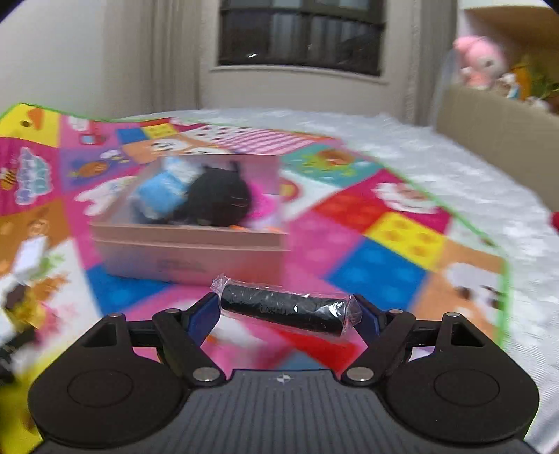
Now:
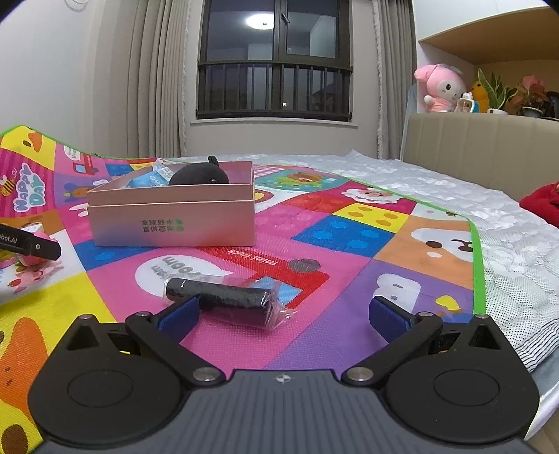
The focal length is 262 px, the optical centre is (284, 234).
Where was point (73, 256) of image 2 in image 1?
[85, 291]
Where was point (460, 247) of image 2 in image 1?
[490, 300]
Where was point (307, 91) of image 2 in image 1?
[336, 43]
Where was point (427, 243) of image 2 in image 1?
[460, 292]
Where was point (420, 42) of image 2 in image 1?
[463, 10]
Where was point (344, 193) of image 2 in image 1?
[377, 190]
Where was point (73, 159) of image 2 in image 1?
[79, 130]
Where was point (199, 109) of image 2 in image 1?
[219, 56]
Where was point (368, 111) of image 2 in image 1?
[400, 69]
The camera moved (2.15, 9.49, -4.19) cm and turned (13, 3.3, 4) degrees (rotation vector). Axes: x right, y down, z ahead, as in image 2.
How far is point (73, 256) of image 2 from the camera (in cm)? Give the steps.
Match in image 1: (85, 291)
Lens distortion: too large to triangulate
Estimated depth ≈ 22.1 cm
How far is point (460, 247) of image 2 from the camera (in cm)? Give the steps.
Match in image 1: (490, 300)
Lens distortion: too large to triangulate
Estimated depth ≈ 25.9 cm
